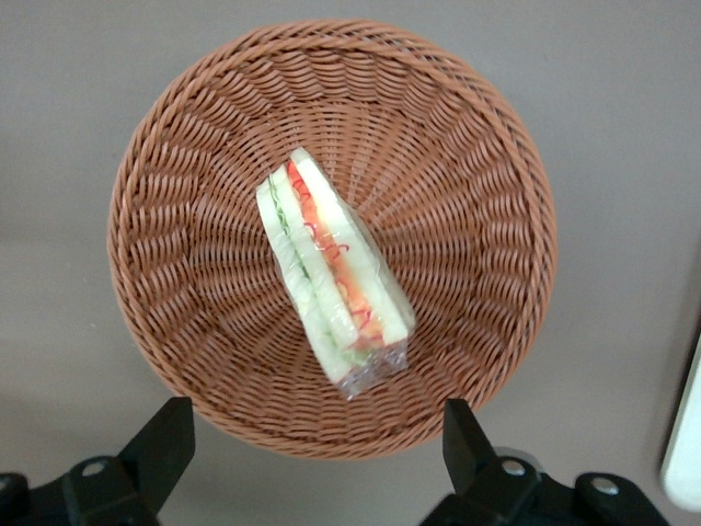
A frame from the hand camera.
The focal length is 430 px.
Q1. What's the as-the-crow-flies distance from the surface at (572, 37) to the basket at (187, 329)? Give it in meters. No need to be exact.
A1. 0.35

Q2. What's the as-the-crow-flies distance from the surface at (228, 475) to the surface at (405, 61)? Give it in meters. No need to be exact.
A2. 0.36

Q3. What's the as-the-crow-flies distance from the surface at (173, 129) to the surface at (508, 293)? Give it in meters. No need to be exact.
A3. 0.25

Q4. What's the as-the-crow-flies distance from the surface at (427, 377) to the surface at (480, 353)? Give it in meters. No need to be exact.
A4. 0.05

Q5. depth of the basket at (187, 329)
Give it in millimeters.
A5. 316

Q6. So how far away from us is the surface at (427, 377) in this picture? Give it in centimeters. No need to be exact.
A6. 32

